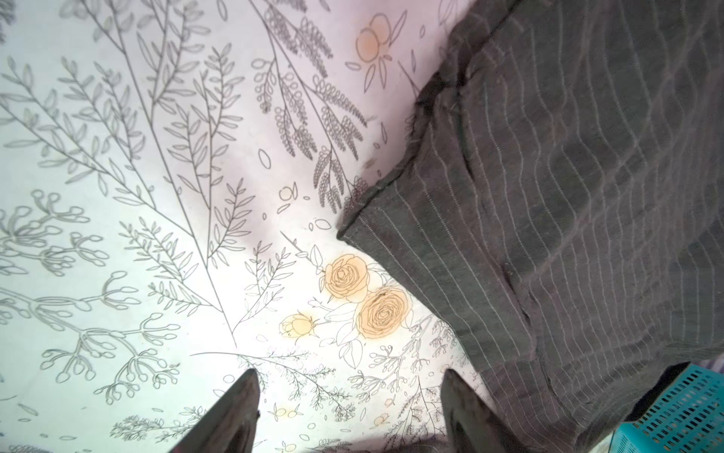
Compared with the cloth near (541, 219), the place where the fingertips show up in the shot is lower.
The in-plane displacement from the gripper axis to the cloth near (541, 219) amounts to 13.4 cm to the right and 2.0 cm up.
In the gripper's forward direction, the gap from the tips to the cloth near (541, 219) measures 9.9 cm.
